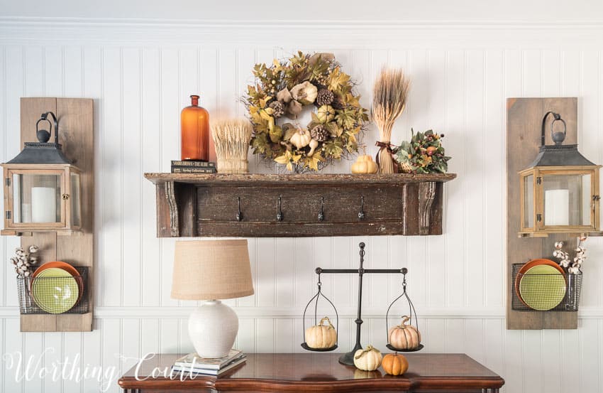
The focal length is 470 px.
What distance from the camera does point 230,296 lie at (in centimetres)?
206

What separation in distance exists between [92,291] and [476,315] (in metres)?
1.99

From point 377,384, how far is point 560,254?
3.92ft

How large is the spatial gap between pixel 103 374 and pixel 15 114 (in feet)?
4.64

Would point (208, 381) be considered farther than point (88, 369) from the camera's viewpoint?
No

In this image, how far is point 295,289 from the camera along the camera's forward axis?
2.47 m

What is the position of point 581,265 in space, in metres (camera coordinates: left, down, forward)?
(-1.46, 0.36, 2.46)

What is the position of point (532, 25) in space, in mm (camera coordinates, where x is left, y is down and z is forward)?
(-1213, -894, 2479)

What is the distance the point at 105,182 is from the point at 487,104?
2054mm

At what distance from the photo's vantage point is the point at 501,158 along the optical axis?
2.50m

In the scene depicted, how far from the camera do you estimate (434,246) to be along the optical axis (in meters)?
2.48

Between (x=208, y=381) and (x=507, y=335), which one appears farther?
(x=507, y=335)

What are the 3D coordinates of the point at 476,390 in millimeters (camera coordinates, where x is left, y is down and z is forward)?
(-753, 834, 2031)

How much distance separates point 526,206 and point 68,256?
2321 mm

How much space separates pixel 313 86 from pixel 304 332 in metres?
1.25

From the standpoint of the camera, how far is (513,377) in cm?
246

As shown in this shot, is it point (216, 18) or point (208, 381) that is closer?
point (208, 381)

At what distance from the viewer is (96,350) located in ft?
7.98

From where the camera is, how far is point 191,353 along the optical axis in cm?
227

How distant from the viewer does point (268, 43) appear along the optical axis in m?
2.49

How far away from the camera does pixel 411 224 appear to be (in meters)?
2.44
